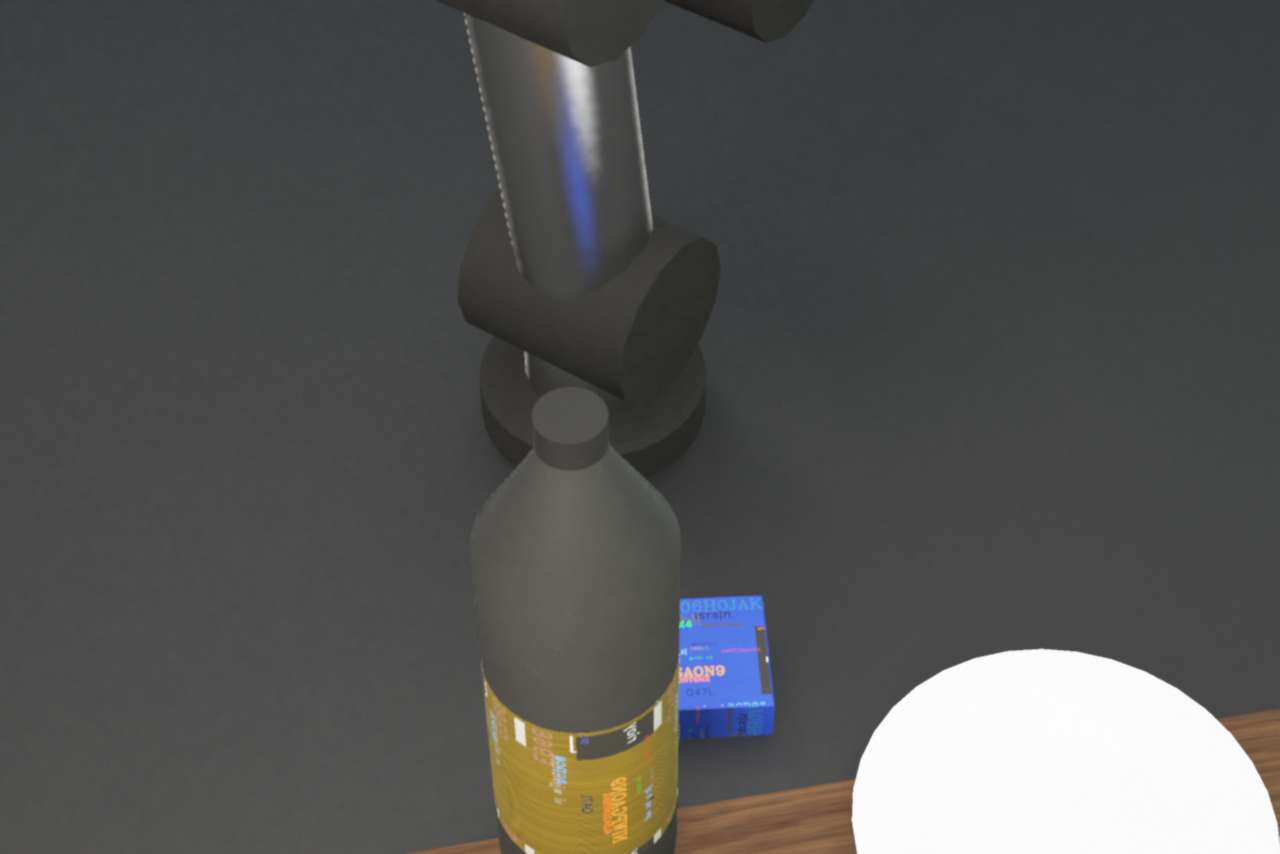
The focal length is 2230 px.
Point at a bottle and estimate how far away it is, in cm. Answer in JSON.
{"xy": [579, 642], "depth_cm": 90.8}
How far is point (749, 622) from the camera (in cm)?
115.5
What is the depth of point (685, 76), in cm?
148.9
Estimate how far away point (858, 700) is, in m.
1.155
